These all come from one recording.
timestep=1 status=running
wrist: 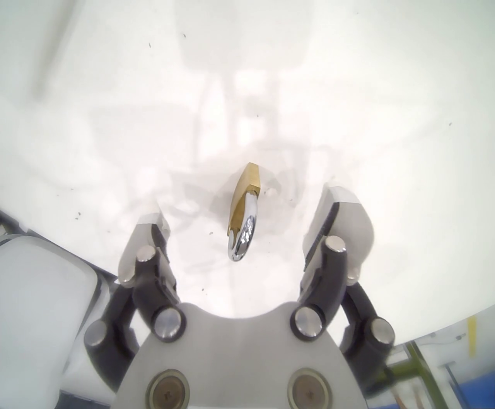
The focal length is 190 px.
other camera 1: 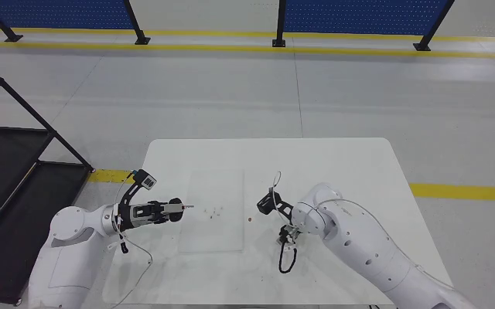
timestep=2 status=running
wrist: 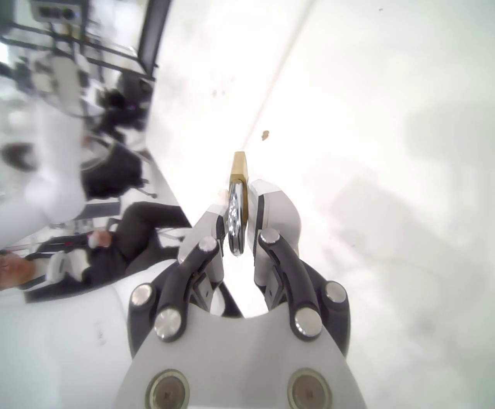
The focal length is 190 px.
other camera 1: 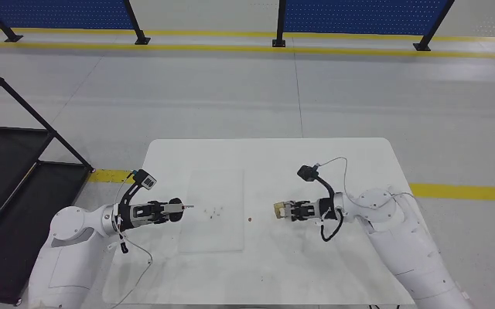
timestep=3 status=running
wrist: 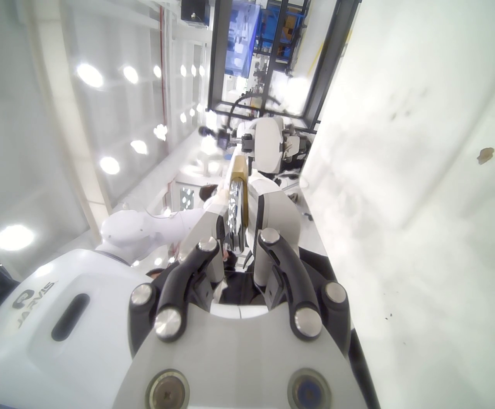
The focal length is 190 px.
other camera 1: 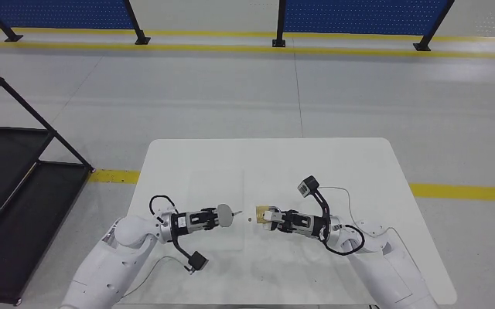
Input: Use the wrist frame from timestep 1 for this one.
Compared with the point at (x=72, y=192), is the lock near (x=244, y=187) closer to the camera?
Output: Yes.
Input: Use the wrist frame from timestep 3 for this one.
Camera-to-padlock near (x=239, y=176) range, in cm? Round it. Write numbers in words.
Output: Eleven centimetres.
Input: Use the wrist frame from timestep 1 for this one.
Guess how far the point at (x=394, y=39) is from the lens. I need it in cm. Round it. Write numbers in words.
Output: Nine centimetres.
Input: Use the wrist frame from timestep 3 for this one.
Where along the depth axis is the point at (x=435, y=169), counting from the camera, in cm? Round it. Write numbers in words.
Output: Seventeen centimetres.
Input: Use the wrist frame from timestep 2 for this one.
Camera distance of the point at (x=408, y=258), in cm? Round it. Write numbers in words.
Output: Fourteen centimetres.
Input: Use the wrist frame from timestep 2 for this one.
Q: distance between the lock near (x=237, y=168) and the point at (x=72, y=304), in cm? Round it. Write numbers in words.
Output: Forty-one centimetres.
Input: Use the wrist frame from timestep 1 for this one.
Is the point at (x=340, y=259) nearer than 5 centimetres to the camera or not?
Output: No.
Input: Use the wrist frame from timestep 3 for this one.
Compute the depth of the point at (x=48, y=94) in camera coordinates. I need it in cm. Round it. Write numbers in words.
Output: Two hundred eighty-two centimetres.
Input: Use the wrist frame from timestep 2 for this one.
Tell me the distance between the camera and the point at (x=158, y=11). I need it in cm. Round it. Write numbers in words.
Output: One hundred fourteen centimetres.
